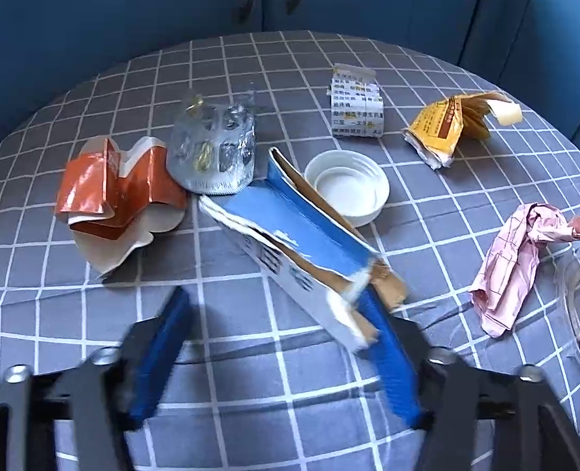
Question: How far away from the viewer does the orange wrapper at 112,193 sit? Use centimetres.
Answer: 11.4 cm.

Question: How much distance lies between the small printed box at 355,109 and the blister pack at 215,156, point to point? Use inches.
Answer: 3.1 in.

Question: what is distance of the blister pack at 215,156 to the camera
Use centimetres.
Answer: 15.4 cm.

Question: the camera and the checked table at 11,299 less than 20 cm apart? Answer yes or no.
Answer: Yes.

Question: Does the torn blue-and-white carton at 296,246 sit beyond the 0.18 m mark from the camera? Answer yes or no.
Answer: No.

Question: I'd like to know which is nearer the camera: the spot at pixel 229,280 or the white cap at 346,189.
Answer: The spot at pixel 229,280.

